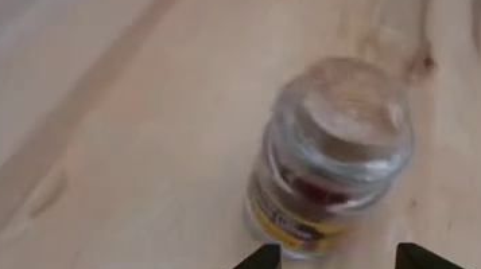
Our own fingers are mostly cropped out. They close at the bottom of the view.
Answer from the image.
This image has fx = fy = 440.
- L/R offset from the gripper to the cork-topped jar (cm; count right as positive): +0.2
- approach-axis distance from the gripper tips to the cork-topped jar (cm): 1.1
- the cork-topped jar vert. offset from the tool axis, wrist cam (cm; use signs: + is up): +2.6
